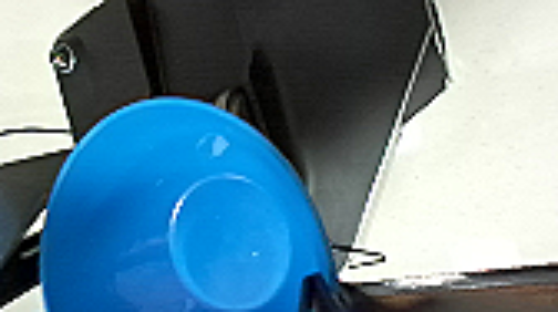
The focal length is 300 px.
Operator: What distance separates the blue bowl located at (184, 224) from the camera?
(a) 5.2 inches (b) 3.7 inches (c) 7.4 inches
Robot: c
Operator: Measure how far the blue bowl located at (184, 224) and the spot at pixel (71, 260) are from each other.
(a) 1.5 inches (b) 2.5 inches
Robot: b
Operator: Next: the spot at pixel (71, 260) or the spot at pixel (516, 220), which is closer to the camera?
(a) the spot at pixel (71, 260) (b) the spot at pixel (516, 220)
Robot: a
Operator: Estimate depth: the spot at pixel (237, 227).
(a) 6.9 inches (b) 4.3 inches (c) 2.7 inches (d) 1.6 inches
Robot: a
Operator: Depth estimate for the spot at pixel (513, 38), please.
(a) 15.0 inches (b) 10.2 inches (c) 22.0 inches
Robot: c
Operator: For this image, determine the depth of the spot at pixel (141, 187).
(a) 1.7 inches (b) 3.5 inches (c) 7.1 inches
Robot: c
